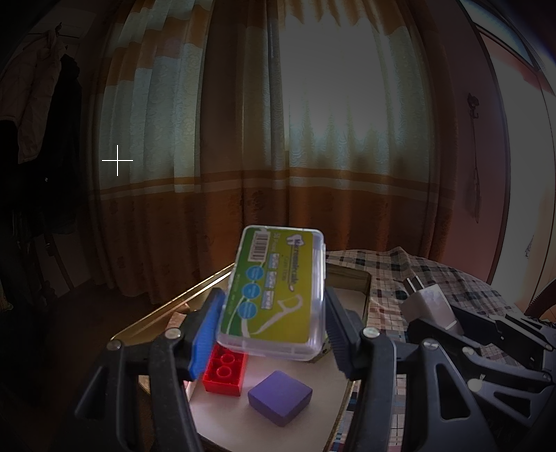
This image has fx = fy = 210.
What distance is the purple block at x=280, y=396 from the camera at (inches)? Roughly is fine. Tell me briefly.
Looks like 5 inches.

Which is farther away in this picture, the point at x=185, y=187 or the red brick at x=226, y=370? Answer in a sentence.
That's the point at x=185, y=187.

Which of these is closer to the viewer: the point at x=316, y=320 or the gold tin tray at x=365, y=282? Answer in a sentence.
The nearer one is the point at x=316, y=320.

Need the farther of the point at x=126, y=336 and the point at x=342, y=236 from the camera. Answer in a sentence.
The point at x=342, y=236 is more distant.

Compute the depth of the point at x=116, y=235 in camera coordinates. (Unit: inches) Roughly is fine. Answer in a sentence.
I'd say 41 inches.

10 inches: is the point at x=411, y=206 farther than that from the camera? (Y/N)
Y

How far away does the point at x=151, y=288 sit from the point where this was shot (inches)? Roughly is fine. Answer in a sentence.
It's about 42 inches away.

